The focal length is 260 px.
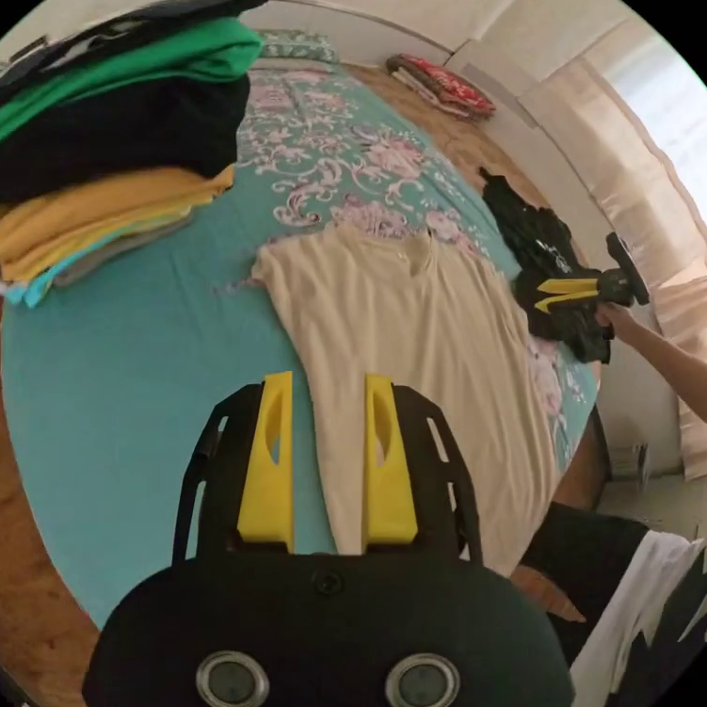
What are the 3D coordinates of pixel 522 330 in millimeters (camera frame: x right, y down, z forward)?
(416, -62, 582)

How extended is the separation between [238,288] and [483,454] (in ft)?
1.622

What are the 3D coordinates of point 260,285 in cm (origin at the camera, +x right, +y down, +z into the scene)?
(-13.9, -10.5, 38.2)

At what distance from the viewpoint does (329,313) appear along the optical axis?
1.328 feet

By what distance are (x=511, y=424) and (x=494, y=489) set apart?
5.44 inches

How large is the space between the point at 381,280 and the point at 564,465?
2.100 feet

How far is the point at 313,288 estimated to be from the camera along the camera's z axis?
410mm

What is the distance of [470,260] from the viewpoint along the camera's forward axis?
608mm

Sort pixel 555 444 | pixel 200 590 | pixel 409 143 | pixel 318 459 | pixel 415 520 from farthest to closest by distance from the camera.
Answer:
pixel 409 143 → pixel 555 444 → pixel 318 459 → pixel 415 520 → pixel 200 590

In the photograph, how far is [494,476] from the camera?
41.9 cm

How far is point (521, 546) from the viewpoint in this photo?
39.1 cm

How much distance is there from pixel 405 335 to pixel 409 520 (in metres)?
0.396

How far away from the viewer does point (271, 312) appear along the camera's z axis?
0.373m

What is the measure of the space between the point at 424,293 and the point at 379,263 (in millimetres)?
101

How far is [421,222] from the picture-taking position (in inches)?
23.08

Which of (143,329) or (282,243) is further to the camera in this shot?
(282,243)

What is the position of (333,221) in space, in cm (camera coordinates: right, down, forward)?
(-3.5, -25.6, 48.3)

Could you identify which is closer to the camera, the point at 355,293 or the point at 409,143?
the point at 355,293

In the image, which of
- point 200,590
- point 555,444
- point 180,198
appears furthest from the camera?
point 555,444

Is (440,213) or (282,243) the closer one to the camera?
(282,243)

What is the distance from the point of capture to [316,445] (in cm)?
33.0

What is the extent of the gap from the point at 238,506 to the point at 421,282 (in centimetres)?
50.4

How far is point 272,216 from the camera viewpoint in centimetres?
43.7
